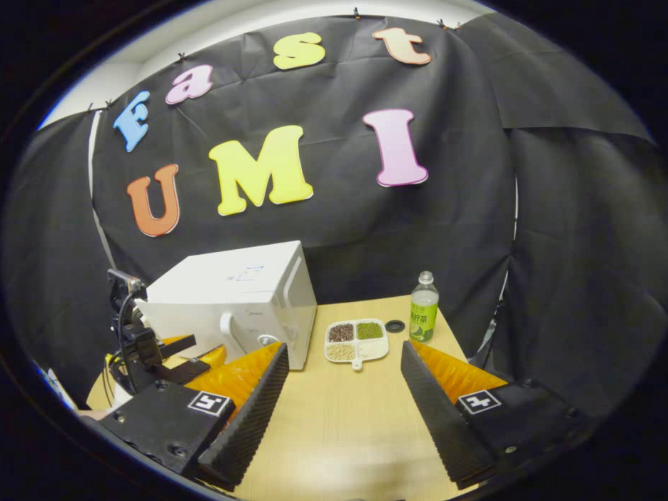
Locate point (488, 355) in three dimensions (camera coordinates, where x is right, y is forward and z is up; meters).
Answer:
(0.914, 0.968, -0.691)

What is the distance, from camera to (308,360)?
50.6cm

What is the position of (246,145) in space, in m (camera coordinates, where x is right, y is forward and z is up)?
(-0.313, 0.688, 0.430)

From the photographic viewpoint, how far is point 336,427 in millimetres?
305

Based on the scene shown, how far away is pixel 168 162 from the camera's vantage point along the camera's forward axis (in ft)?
2.147

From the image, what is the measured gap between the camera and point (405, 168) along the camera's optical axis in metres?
0.669

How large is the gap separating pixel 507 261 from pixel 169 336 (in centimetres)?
123.0

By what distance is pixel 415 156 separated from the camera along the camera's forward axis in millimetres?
649

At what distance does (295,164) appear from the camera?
713 millimetres

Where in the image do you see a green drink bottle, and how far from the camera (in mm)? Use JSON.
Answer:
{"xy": [424, 307], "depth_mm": 445}

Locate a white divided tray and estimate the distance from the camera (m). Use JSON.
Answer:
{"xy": [357, 340], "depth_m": 0.537}

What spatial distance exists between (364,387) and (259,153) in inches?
33.41

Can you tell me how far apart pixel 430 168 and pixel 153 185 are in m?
1.071

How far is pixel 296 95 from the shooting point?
0.610 metres

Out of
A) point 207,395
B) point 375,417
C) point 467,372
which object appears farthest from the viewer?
point 375,417

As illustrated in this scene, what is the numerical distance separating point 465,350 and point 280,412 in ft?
3.523

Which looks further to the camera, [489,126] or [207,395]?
[489,126]

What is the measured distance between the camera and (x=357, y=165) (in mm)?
688
